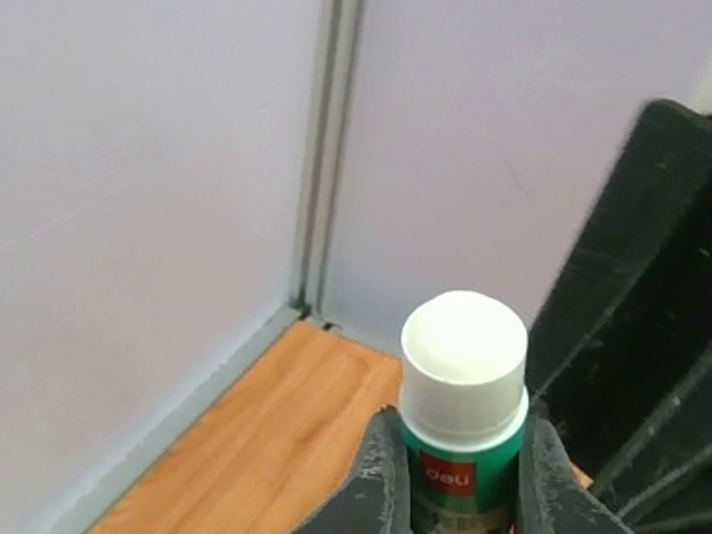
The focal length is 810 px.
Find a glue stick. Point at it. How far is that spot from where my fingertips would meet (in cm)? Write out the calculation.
Where the fingertips would meet: at (471, 432), depth ≈ 14.9 cm
Glue stick: at (461, 394), depth ≈ 10.9 cm
Ahead = object depth − fingertip depth = 10.9 − 14.9 = -4.0 cm
Right of the fingertips ≈ -0.1 cm
Down from the fingertips ≈ -1.0 cm
Straight-line distance = √(ahead² + right² + down²) = √((-4.0)² + (-0.1)² + (-1.0)²) = 4.1 cm
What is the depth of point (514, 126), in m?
0.75
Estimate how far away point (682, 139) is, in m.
0.18
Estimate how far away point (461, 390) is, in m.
0.11
